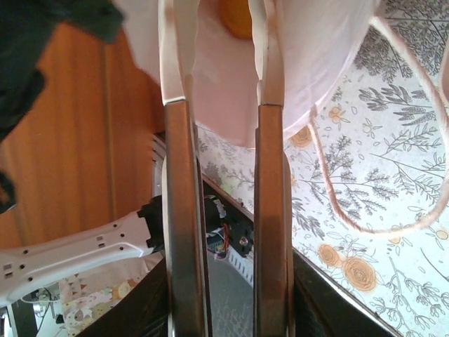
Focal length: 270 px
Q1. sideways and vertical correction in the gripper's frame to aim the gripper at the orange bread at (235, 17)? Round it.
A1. right by 1 centimeter, then up by 9 centimeters

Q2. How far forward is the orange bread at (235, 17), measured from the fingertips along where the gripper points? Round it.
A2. 26 centimeters

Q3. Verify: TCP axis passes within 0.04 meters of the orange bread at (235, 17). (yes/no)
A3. no

